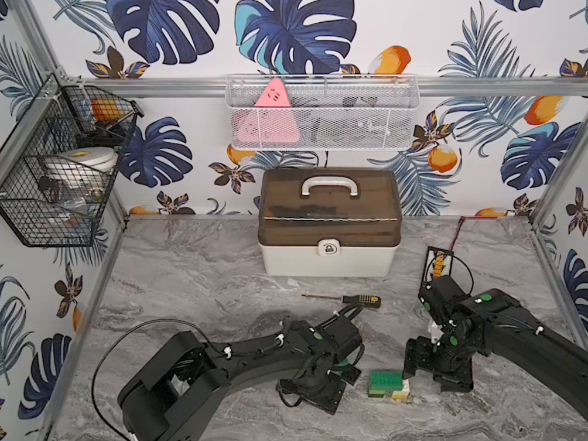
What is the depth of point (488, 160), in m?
1.119
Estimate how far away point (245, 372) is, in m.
0.535
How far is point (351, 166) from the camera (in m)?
1.133
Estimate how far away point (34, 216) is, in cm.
83.1
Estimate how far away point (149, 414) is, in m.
0.489
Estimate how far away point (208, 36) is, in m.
0.881
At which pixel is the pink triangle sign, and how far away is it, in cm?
(272, 115), 94.6 cm
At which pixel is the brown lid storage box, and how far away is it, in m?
(312, 222), 0.945 m
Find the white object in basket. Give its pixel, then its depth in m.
(91, 161), 0.817 m
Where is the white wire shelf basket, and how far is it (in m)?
(326, 112), 0.954 m
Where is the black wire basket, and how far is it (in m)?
(53, 183), 0.959 m
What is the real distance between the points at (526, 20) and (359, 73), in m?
0.333
